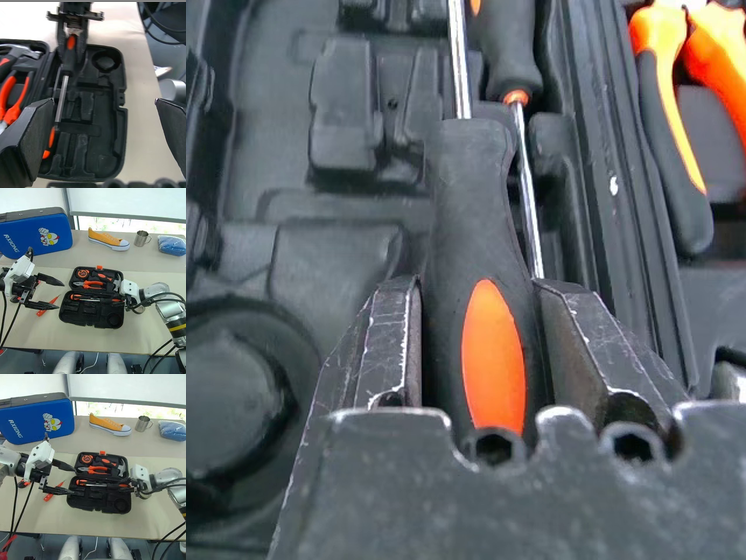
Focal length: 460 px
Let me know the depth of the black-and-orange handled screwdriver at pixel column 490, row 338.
83 mm
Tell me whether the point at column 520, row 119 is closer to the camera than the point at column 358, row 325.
nope
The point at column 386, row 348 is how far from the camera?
68 mm
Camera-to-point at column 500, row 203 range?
101 mm
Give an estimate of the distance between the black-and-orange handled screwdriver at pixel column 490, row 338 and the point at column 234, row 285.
73 mm
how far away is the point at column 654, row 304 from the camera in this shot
120 mm
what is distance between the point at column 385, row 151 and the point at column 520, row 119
44 mm
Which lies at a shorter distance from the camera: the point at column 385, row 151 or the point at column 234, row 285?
the point at column 234, row 285
